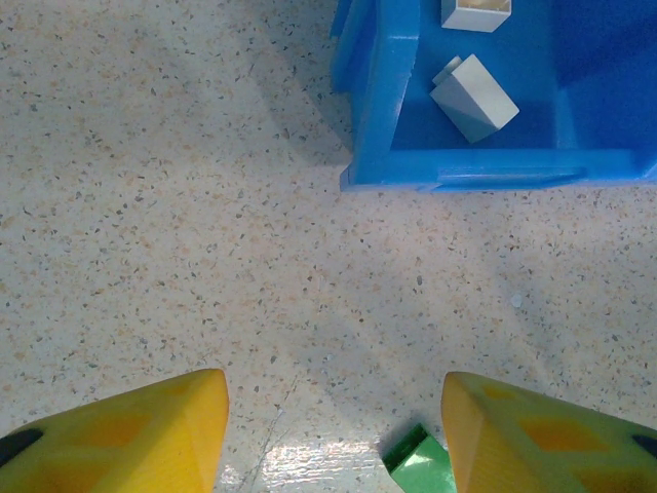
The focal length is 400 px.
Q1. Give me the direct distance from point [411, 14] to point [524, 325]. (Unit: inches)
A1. 7.8

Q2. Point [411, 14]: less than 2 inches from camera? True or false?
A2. False.

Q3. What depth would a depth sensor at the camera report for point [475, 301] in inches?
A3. 9.4

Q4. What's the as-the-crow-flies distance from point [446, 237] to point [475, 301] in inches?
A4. 1.7

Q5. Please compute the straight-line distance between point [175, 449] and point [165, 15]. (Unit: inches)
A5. 8.8

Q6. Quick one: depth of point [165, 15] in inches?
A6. 8.4

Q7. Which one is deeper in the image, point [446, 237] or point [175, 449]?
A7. point [446, 237]

